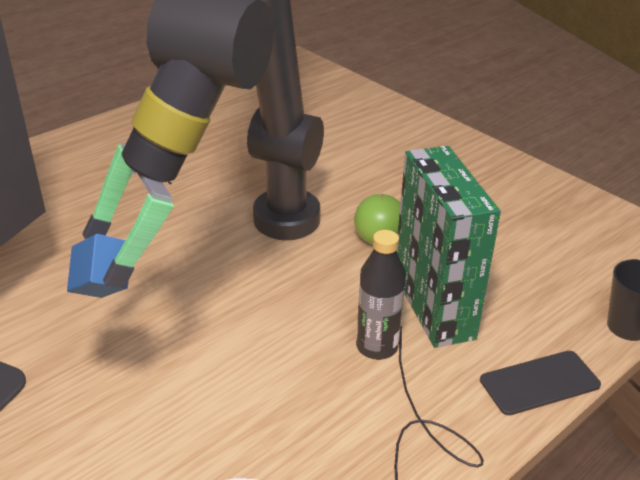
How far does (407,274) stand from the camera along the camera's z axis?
1.12m

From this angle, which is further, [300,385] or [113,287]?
[300,385]

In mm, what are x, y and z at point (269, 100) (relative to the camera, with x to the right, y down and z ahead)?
(-70, -194, 1102)

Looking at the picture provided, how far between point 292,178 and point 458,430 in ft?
1.51

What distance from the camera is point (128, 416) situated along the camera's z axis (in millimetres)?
958

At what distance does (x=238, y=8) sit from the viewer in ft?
2.30

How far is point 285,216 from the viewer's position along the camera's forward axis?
1.24 metres

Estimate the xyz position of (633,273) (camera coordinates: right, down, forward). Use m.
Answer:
(0.430, 0.046, 1.085)

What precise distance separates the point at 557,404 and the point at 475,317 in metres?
0.15

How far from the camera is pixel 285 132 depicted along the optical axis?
114.4 cm

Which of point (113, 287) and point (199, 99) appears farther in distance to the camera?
point (113, 287)

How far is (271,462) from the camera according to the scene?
0.91 m

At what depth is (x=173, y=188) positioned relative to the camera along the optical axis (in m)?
1.36

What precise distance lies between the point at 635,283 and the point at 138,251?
692mm

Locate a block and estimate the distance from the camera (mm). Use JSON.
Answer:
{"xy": [93, 265], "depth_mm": 793}

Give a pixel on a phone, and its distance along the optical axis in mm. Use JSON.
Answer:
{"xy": [539, 382], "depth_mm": 1002}

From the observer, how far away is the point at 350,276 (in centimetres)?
117.8

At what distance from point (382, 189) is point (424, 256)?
0.35m

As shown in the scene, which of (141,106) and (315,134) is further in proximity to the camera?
(315,134)
